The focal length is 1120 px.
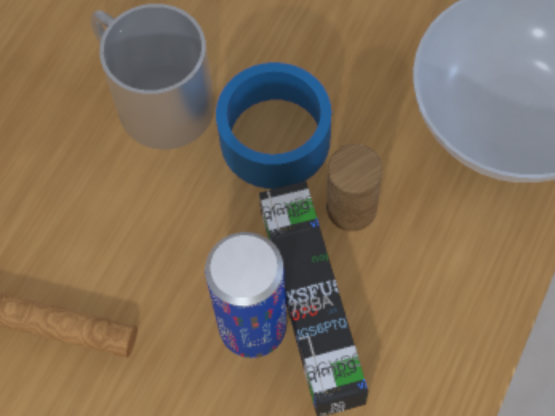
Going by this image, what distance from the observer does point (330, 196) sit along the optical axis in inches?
34.40

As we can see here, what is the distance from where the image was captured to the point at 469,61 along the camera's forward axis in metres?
0.960

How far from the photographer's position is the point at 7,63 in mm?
984

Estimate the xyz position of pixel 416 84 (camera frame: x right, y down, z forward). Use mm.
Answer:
(113, -100, 898)

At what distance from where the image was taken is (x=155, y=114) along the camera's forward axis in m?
0.889

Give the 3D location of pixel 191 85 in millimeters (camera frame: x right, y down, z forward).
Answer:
(-67, -95, 872)

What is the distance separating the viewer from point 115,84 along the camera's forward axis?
2.838 ft

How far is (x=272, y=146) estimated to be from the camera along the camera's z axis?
3.099 feet

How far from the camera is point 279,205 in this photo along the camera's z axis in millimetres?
878

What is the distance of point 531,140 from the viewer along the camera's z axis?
3.071 feet

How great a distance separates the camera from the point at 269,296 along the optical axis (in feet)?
2.478

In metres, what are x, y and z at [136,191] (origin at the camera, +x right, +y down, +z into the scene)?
(-0.116, -0.014, 0.931)
